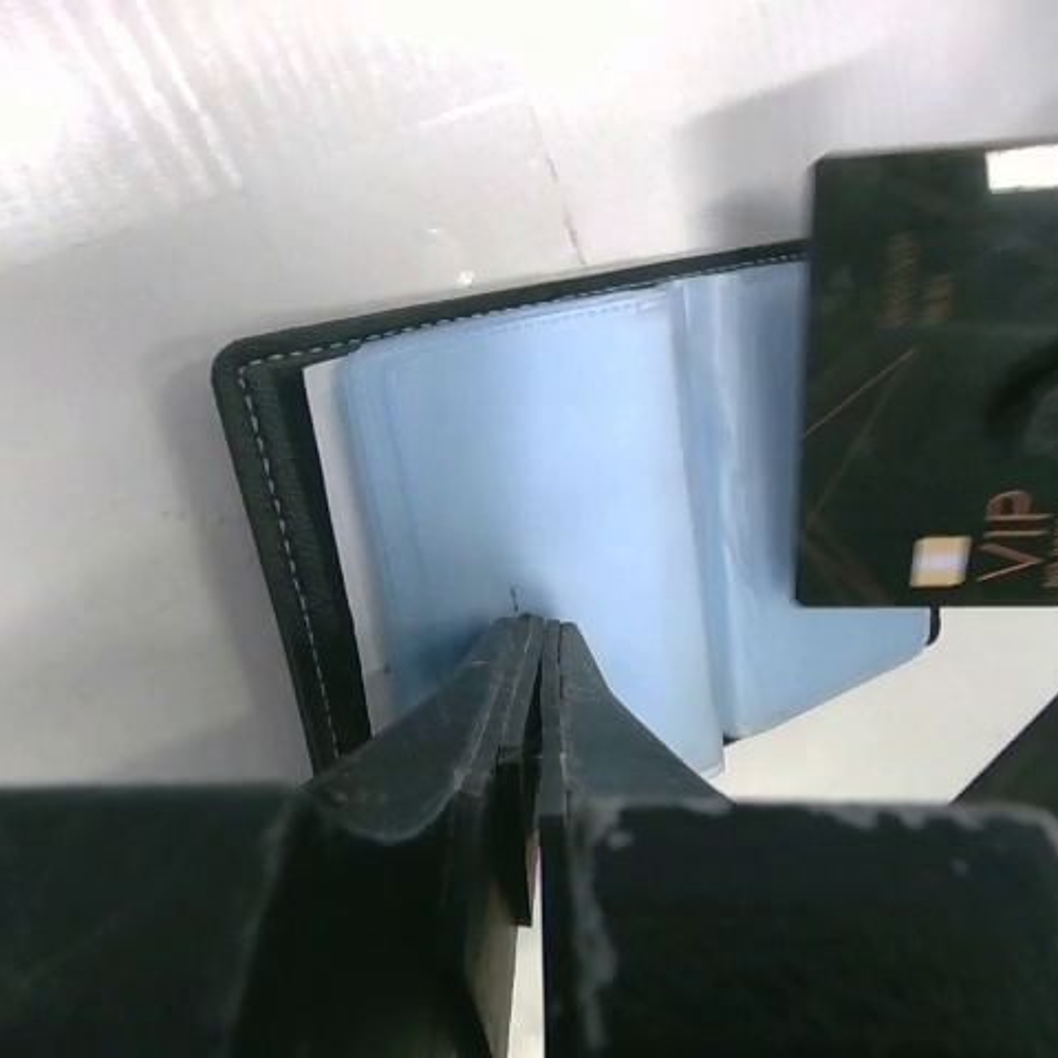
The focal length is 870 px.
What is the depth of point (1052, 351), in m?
0.142
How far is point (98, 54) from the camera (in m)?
0.106
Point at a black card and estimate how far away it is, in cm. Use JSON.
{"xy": [959, 254], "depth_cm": 13.7}
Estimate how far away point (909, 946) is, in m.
0.030
